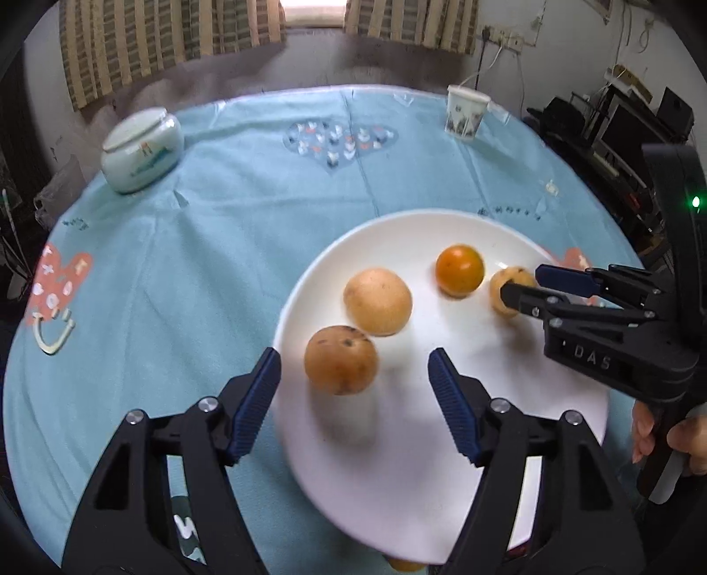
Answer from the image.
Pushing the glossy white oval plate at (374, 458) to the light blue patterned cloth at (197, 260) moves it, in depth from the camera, farther
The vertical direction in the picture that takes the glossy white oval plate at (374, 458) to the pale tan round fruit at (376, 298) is up.
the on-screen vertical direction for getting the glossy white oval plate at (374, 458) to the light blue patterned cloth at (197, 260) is up
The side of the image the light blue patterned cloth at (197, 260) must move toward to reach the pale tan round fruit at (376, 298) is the right.
